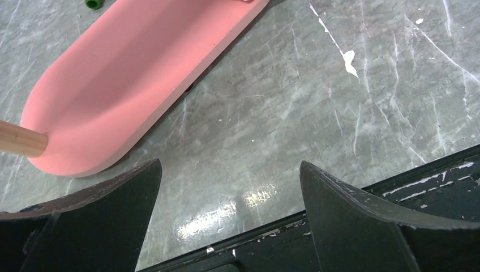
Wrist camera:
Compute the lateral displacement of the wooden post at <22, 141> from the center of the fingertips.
Something like 22.1 cm left.
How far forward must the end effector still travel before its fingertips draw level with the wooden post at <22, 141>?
I'd say 7.3 cm.
